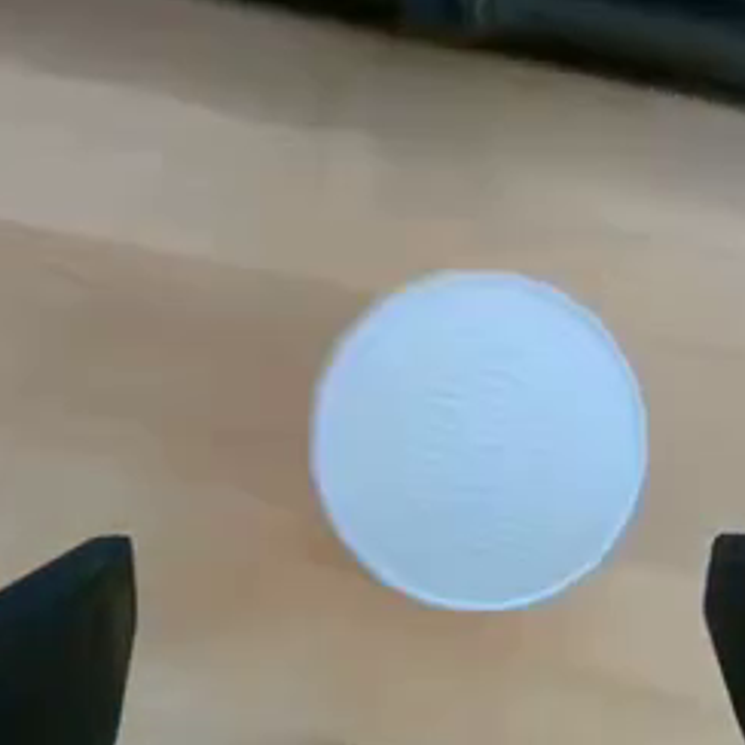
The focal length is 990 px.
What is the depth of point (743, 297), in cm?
20.3
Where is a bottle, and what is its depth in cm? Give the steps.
Position in the image: (477, 441)
Edges: (309, 441), (648, 441)
Apparent size = 648 - 309 = 339 px
Real size ≈ 4.7 cm
Depth = focal length × real size / apparent size = 990 × 4.7 / 339 = 13.7 cm
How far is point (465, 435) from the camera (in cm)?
13.9
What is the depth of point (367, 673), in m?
0.195
